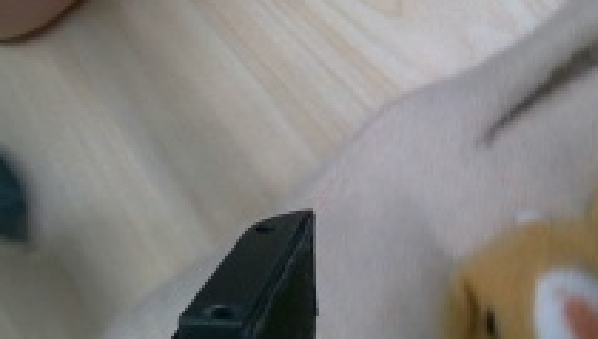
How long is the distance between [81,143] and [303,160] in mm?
77

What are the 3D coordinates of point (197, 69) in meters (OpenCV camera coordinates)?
(-0.032, -0.032, 0.215)

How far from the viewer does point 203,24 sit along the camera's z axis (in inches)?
8.69

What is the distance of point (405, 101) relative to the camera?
0.148 m

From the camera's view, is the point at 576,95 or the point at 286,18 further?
the point at 286,18

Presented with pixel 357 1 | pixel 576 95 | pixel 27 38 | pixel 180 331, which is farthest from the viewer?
pixel 27 38

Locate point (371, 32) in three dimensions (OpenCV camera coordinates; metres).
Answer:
(0.024, -0.043, 0.199)

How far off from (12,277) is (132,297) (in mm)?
43

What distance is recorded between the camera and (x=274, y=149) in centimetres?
19.4

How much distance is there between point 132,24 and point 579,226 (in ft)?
0.568

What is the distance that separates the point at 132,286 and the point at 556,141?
0.129 metres

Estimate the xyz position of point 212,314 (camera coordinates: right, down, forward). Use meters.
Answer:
(-0.009, 0.016, 0.071)

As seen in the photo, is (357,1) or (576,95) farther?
(357,1)

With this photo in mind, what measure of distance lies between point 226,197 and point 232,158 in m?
0.013

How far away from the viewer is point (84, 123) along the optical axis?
8.72 inches

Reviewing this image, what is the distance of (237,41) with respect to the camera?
0.701 feet

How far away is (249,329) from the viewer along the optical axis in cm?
6.9

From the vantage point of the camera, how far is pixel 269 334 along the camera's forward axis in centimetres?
7.4

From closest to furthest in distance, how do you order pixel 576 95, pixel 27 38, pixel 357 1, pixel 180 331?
1. pixel 180 331
2. pixel 576 95
3. pixel 357 1
4. pixel 27 38

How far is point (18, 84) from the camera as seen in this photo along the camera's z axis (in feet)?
0.776

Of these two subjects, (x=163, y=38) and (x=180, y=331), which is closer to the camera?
(x=180, y=331)

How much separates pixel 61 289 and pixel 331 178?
0.100 meters

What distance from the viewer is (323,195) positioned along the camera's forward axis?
0.149m
